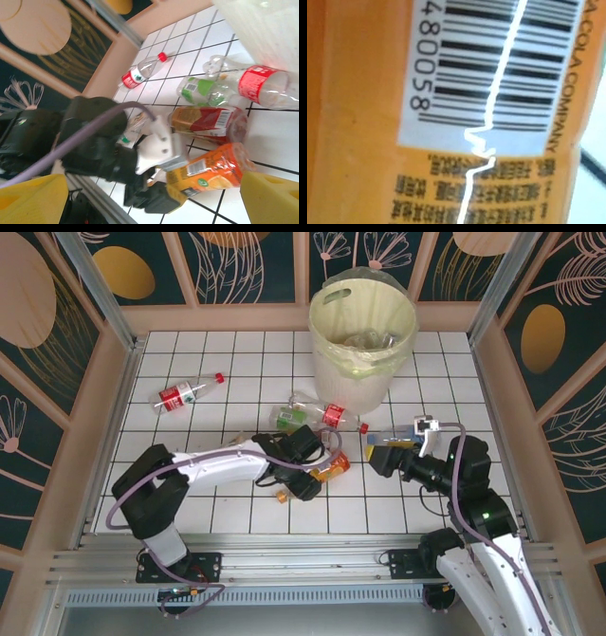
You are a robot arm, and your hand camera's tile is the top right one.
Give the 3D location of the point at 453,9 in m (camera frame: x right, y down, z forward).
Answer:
(-0.001, -0.012, 0.052)

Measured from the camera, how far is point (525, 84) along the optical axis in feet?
0.187

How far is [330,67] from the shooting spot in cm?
5.2

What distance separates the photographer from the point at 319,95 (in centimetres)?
5.3

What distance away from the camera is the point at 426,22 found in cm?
5.1

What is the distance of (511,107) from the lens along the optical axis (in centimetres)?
5.7

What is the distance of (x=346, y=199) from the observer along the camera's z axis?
0.054 meters

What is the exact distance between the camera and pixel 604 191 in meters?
0.145

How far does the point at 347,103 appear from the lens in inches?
2.06

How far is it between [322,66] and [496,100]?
0.022 m

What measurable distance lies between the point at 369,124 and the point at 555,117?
0.98 inches

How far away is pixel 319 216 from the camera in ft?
0.180

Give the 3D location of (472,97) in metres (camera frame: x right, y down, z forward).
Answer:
(0.002, -0.002, 0.054)

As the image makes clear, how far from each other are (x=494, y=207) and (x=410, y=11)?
1.04 inches

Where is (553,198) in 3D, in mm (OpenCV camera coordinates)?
(13, 12, 63)

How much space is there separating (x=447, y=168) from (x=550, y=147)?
0.050 feet
